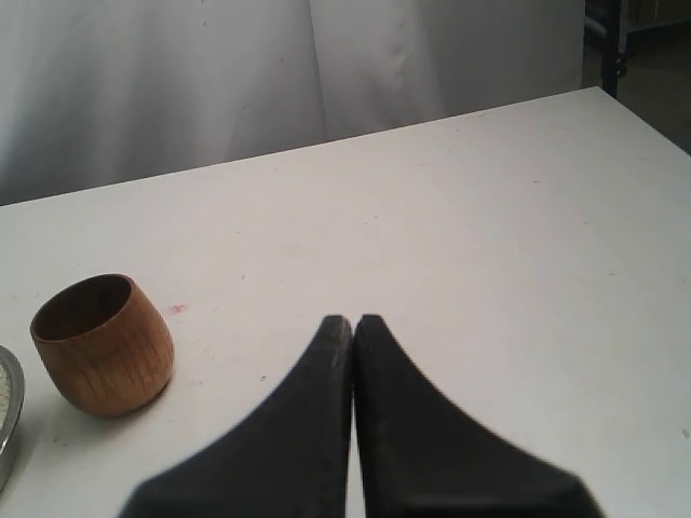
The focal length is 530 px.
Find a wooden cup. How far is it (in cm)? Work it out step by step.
Position in the image: (104, 345)
Edges: (72, 286), (140, 407)
Span in the image = √((140 − 72)² + (407 − 286)²) = 139 px
Real span ≈ 9.4 cm
Depth = focal length × real span ÷ span in the image = 530 × 9.4 ÷ 139 = 35.8 cm
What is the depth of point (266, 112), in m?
0.882
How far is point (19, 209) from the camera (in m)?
0.702
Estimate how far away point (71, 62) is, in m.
0.831
